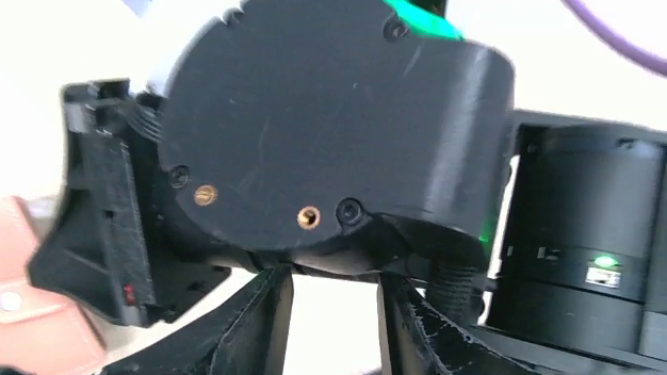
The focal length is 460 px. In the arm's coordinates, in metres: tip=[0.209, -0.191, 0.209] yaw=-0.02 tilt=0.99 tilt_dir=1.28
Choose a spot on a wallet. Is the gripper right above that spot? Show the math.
Wallet: at (4, 324)
Going straight down, the gripper lands at: (241, 261)
Gap right in the picture: about -0.130 m
Gap up in the picture: about -0.033 m
Picture right, in the arm's axes = (cos(yaw), sin(yaw)) = (cos(-0.02), sin(-0.02)) = (1.000, -0.020)
Picture up, in the arm's axes = (-sin(yaw), cos(yaw)) = (0.020, 1.000)
Move = gap right * picture right + gap up * picture up = -0.130 * (1.000, -0.020) + (-0.033) * (0.020, 1.000) = (-0.131, -0.030) m
Goal = tip + move = (0.209, -0.191) + (-0.131, -0.030) = (0.078, -0.221) m
Length of the move = sqrt((-0.131)^2 + (-0.030)^2) = 0.134 m
Lined up (within 0.02 m)? 0.134 >= 0.02, so no
